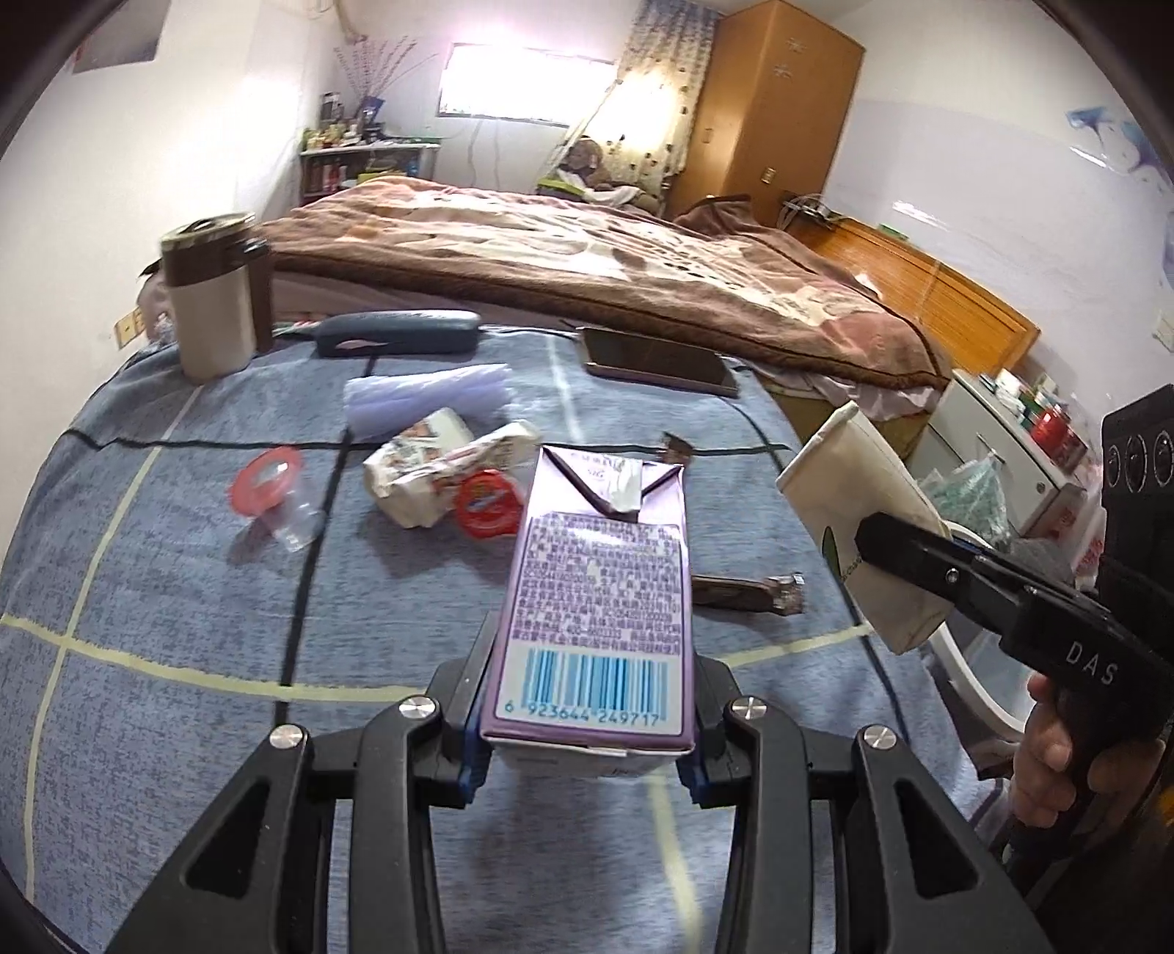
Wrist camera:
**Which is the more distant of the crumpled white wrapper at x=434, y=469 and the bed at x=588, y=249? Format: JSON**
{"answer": "bed"}

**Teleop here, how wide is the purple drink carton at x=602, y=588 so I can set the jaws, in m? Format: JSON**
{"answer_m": 0.035}

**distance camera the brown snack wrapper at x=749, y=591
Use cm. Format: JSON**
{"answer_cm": 22.2}

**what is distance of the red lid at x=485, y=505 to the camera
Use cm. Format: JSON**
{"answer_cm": 22.2}

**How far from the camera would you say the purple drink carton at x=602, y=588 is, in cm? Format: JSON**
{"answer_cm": 8.5}

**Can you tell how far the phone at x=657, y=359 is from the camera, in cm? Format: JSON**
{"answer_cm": 41.3}

